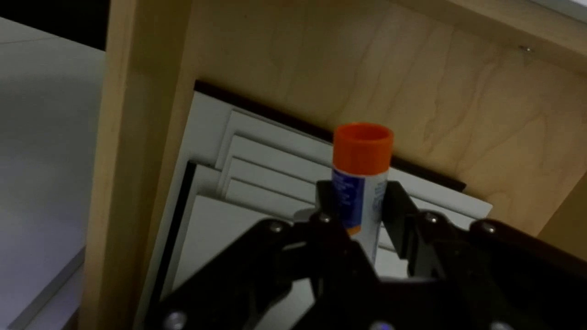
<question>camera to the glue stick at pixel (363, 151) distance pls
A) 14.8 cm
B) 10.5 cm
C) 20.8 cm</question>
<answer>A</answer>
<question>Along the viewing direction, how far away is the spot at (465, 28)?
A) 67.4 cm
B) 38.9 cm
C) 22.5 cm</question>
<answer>C</answer>
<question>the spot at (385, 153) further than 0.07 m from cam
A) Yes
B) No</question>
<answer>A</answer>
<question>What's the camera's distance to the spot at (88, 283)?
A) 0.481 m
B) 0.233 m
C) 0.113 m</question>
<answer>B</answer>
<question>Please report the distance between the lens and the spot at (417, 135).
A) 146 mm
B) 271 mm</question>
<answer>B</answer>
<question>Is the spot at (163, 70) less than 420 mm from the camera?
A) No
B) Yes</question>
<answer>B</answer>
